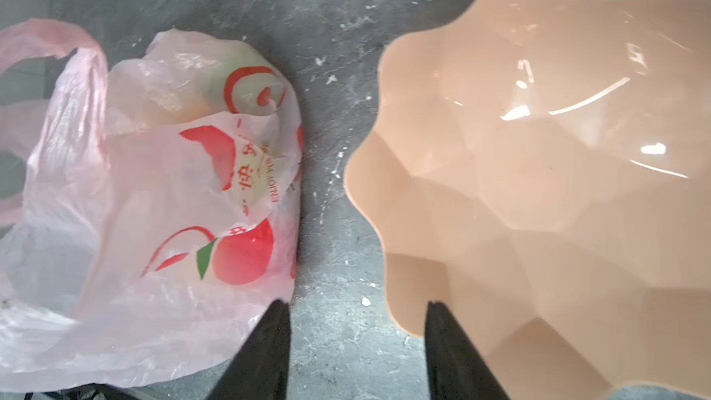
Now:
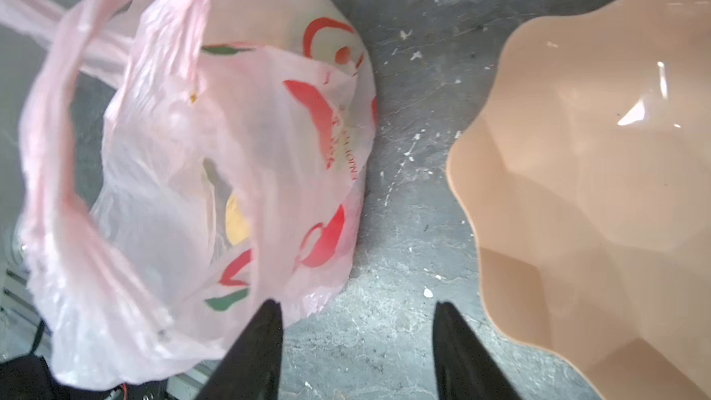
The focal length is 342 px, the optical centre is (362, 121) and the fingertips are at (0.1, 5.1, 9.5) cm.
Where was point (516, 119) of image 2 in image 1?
[409, 128]
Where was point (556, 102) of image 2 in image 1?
[443, 106]
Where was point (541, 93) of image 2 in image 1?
[426, 101]
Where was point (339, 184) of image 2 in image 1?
[259, 209]
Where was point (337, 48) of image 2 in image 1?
[258, 92]
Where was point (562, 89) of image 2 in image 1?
[445, 94]
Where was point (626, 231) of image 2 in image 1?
[523, 216]
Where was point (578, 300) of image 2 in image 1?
[481, 289]
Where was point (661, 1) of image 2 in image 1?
[503, 5]
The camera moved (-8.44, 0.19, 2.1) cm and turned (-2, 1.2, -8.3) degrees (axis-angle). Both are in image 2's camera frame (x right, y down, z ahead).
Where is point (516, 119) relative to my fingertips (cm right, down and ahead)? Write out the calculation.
Match in image 1: (409, 128)
Lens distortion: small
Corrected for the turn = (409, 128) rotated by (2, -1.2, 8.3) degrees = (401, 122)
Disparity in x = 401 - 516 = -115 px
Pixels from centre = 401 - 362 = 39 px
Depth = (focal length · move right - pixels from centre · move ahead) / disparity = (342 · (-8.44) - 39 · 2.1) / (-115) = (-2886.48 - 81.9) / (-115) = -2968.38 / (-115) = 25.8 cm
Right of the camera = (x - centre x) · depth / focal length = (516 - 362) · 25.8 / 342 = 11.6 cm
Down from the camera = (y - centre y) · depth / focal length = (119 - 121) · 25.8 / 342 = -0.2 cm
From the fingertips = (right, down, depth) - fingertips = (11.6, -0.2, 25.8) - (0.1, 5.1, 9.5) = (11.5, -5.3, 16.3) cm
Between the fingers? no
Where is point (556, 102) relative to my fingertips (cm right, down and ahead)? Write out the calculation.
Match in image 1: (443, 106)
Lens distortion: small
Corrected for the turn = (443, 106) rotated by (2, -1.2, 8.3) degrees = (438, 105)
Disparity in x = 438 - 556 = -118 px
Pixels from centre = 438 - 362 = 76 px
Depth = (focal length · move right - pixels from centre · move ahead) / disparity = (342 · (-8.44) - 76 · 2.1) / (-118) = (-2886.48 - 159.6) / (-118) = -3046.08 / (-118) = 25.8 cm
Right of the camera = (x - centre x) · depth / focal length = (556 - 362) · 25.8 / 342 = 14.6 cm
Down from the camera = (y - centre y) · depth / focal length = (102 - 121) · 25.8 / 342 = -1.4 cm
From the fingertips = (right, down, depth) - fingertips = (14.6, -1.4, 25.8) - (0.1, 5.1, 9.5) = (14.5, -6.5, 16.3) cm
Between the fingers? no
